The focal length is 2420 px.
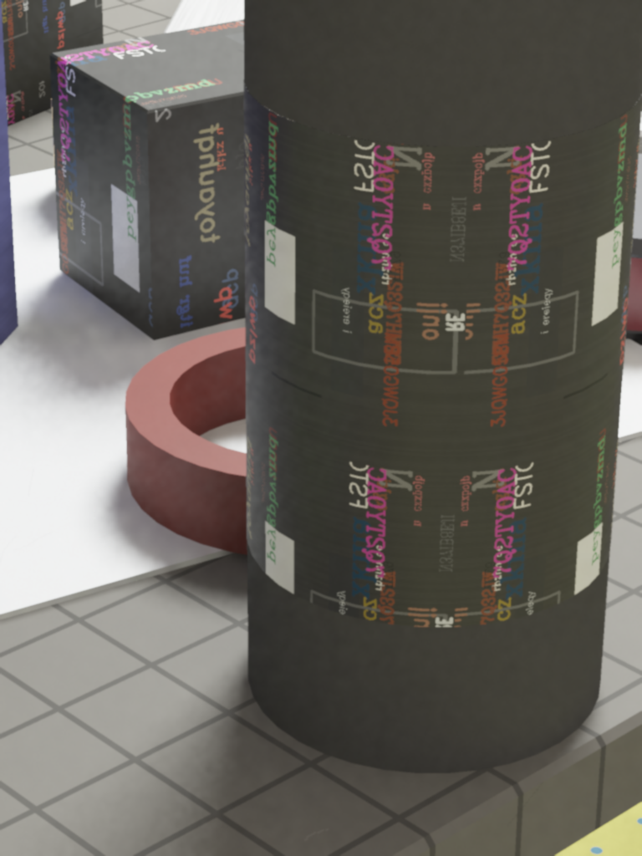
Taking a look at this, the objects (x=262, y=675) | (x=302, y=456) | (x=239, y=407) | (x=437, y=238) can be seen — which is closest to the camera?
(x=437, y=238)

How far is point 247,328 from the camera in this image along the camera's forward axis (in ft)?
1.82

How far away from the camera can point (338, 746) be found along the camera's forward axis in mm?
570

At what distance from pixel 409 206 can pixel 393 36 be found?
0.04 metres

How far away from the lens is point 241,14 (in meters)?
1.05

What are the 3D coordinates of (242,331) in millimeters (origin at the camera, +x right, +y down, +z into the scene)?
(-24, -29, 725)

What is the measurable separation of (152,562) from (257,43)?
182mm

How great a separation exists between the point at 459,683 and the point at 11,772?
0.350 ft

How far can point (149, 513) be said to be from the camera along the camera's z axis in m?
0.67

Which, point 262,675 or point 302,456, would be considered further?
point 262,675

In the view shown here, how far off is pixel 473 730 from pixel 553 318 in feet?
0.34

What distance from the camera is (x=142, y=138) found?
74.7 centimetres

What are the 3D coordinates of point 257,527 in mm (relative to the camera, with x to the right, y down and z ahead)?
(-15, 23, 568)

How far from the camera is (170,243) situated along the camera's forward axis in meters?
0.76

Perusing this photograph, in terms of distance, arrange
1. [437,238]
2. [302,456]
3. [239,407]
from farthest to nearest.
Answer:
[239,407] → [302,456] → [437,238]

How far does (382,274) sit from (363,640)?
0.09m

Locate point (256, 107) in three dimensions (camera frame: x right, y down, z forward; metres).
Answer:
(-0.014, -0.069, 0.522)

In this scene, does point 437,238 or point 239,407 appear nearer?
point 437,238

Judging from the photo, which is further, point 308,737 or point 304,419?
point 308,737

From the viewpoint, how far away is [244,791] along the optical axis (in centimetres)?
55.9

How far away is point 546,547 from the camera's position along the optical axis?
0.55m

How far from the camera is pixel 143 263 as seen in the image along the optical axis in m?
0.77

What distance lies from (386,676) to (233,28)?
324 mm
